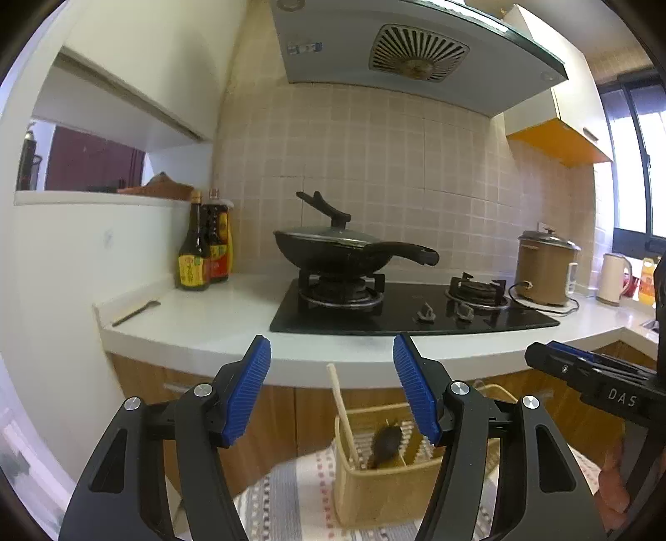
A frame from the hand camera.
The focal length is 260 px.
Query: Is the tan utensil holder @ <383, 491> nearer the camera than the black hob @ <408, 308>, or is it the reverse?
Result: tan utensil holder
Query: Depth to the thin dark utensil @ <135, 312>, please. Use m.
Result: 0.426
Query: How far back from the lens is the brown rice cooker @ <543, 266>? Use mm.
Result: 651
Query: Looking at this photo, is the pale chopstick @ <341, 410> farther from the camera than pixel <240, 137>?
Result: no
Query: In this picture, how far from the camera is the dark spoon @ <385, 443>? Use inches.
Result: 7.7
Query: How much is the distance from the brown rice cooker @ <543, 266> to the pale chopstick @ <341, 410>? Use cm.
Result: 85.8
